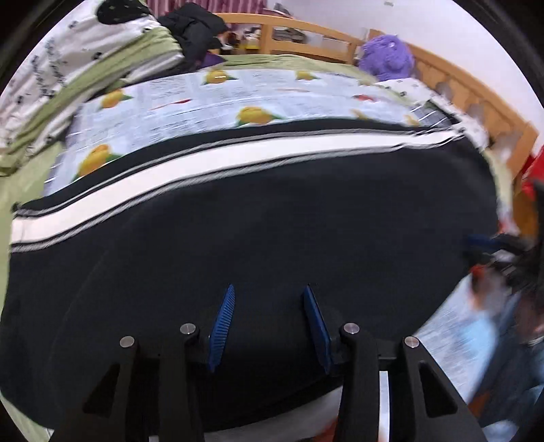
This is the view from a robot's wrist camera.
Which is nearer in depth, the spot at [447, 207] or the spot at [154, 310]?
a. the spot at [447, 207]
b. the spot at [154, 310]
b. the spot at [154, 310]
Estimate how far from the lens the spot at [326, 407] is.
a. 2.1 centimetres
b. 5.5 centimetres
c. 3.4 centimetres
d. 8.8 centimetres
d. 8.8 centimetres
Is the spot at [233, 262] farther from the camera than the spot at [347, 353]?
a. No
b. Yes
b. Yes
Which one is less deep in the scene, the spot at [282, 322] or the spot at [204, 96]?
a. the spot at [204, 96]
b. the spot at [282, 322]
b. the spot at [282, 322]
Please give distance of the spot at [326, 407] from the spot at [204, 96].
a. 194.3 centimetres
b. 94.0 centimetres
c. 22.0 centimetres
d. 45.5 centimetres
d. 45.5 centimetres
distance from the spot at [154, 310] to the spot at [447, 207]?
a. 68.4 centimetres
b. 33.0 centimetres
b. 33.0 centimetres
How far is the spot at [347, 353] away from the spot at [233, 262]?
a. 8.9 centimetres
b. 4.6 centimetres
a. 8.9 centimetres
